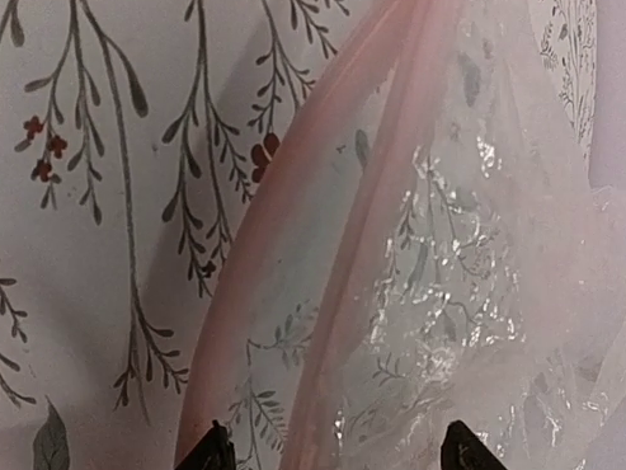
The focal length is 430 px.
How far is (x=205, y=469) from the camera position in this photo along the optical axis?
0.07 metres

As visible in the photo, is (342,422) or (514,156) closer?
(342,422)

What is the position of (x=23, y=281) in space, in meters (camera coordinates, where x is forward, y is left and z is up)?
(0.074, 0.058, -0.010)

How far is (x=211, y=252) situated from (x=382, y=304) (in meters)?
0.08

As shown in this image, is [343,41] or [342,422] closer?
[343,41]

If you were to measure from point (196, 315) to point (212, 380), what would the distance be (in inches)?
0.89

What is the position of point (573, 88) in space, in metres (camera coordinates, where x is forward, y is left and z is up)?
(0.321, -0.231, 0.130)

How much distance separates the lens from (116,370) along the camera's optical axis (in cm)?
9.4

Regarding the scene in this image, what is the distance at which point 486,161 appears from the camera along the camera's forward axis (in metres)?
0.20

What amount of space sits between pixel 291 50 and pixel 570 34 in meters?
0.31

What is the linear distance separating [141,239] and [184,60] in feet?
0.13

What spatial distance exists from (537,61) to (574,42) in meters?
0.12

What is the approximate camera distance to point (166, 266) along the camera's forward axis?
0.321 ft

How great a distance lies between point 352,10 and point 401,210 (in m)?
0.08

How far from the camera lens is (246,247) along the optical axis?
0.372ft

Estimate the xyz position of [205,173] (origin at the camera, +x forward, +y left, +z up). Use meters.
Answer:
(0.099, 0.025, 0.014)

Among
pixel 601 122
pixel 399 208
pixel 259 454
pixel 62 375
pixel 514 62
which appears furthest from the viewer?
pixel 601 122

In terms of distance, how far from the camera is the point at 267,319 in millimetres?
126

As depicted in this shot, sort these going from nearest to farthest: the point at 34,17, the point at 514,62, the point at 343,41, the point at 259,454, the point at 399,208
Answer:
the point at 34,17 → the point at 343,41 → the point at 259,454 → the point at 399,208 → the point at 514,62

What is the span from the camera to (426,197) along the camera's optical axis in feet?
0.56

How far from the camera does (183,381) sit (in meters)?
0.11

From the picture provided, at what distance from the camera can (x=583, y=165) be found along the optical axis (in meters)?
0.40

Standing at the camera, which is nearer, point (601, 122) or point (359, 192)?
point (359, 192)
